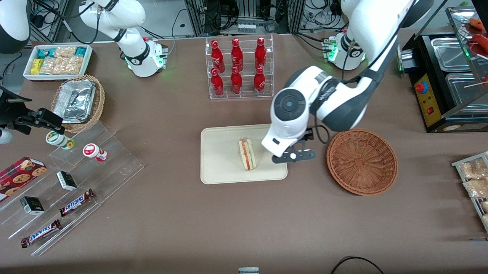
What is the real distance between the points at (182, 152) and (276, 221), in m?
0.516
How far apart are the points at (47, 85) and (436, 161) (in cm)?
192.1
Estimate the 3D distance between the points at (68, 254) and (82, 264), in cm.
7.4
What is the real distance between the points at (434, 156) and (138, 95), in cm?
140.9
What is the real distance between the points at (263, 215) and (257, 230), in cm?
6.3
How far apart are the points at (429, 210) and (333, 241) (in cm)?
41.0
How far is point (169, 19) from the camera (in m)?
2.360
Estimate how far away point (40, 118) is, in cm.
57.4
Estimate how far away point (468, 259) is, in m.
0.928
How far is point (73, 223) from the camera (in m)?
1.036
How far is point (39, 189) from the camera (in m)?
1.106
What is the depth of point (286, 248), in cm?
96.8
